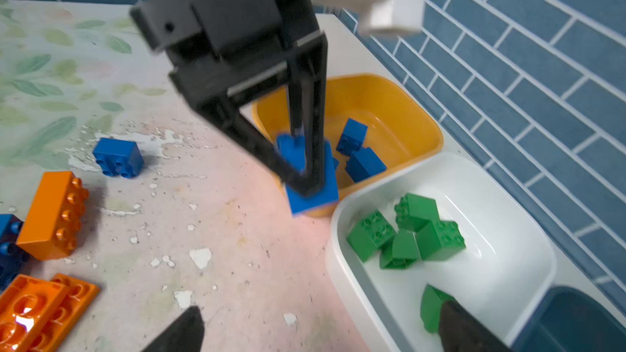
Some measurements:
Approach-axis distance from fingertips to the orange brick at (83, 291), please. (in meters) 0.075m
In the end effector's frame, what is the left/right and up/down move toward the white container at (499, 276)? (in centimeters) 22.7cm right, 16.1cm down
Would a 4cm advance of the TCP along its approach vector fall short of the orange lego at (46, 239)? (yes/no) yes
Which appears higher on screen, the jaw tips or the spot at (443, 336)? the jaw tips
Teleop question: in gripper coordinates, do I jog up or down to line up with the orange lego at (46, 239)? down
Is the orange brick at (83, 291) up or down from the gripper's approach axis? down
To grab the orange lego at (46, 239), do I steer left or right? left
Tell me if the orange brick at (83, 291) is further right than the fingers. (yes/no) no
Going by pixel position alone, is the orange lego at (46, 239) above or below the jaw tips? above
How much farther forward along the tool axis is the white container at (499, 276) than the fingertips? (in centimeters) 16.0cm
